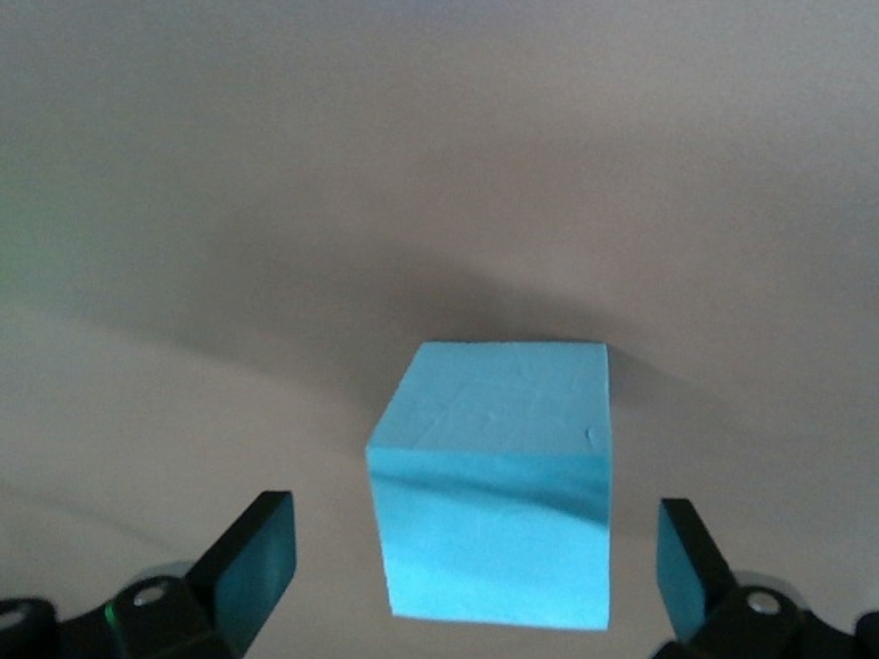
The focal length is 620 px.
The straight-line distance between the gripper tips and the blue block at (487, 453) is 1 inch.
